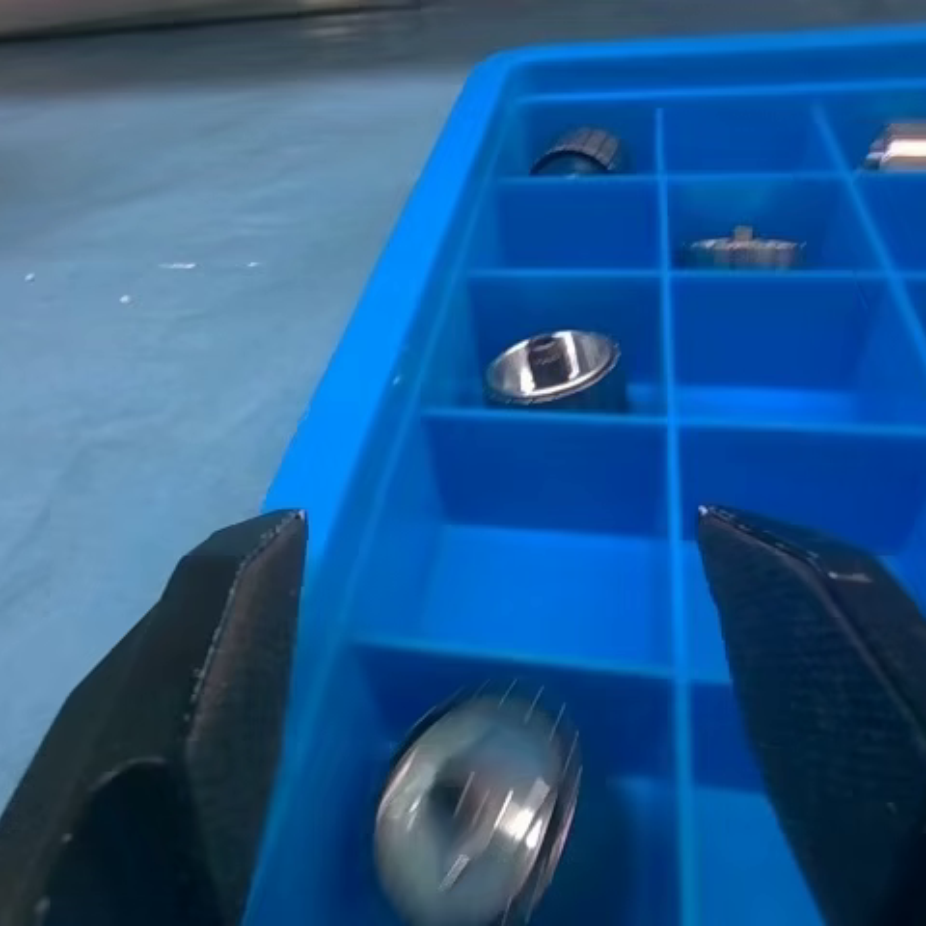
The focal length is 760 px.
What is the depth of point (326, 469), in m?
0.126
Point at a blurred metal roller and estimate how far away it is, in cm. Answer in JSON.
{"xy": [479, 807], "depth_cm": 10.3}
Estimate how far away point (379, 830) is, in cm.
10.8
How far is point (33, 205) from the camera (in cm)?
36.8
